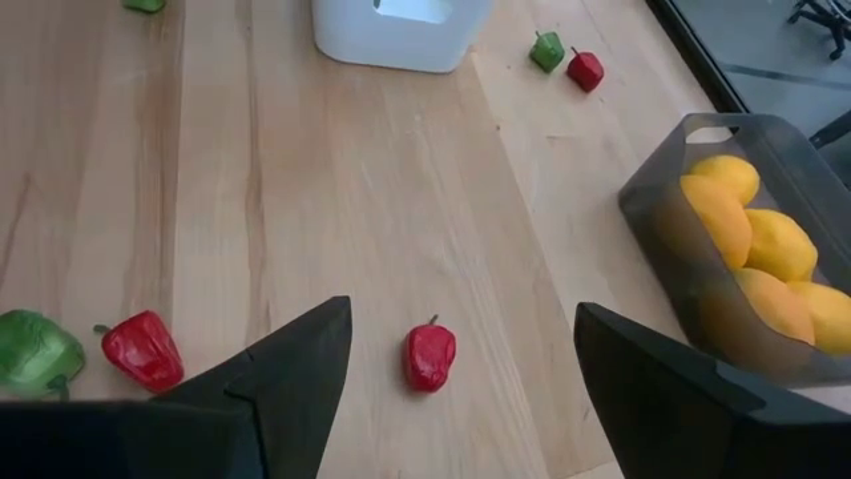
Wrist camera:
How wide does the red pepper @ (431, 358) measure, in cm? About 2.9 cm
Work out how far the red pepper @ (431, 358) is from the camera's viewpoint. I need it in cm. About 22.9 cm
